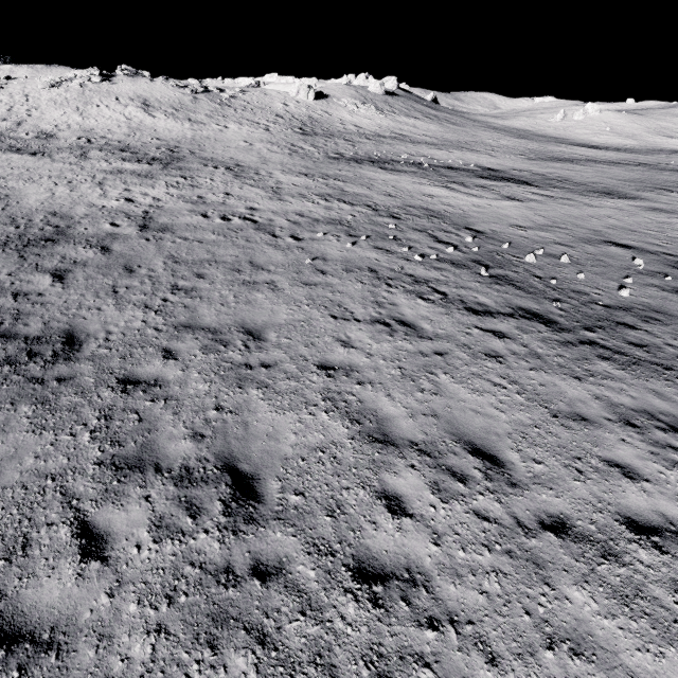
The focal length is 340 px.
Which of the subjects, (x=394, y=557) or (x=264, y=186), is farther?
(x=264, y=186)

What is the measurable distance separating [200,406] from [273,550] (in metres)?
3.11

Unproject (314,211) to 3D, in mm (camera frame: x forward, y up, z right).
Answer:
(17391, 6549, -1277)

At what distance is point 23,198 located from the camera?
1688 centimetres

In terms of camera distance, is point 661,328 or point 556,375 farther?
point 661,328

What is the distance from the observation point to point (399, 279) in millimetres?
11531

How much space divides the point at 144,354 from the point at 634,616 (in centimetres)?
931

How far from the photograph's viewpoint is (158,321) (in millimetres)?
8844

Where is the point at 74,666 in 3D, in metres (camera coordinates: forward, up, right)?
(3.51, -3.40, -2.74)

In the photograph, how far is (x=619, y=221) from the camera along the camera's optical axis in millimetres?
18953

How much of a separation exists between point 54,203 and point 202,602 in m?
19.9

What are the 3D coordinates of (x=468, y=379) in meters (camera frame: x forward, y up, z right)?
(7.49, -0.90, 2.87)

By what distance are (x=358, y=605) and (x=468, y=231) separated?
1583 centimetres

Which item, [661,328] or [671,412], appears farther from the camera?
[661,328]

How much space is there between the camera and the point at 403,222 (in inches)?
655

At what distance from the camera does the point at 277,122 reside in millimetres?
43250

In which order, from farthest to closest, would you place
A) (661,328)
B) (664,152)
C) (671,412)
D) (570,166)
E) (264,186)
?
(664,152) → (570,166) → (264,186) → (661,328) → (671,412)

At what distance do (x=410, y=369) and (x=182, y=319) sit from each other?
6024mm

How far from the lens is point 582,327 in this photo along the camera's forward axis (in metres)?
9.53

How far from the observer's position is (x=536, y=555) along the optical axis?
4.64 m

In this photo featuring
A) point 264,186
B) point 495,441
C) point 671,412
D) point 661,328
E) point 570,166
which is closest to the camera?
point 495,441

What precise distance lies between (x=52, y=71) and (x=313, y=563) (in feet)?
226

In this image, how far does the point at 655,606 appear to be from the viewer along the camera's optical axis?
4.21 metres
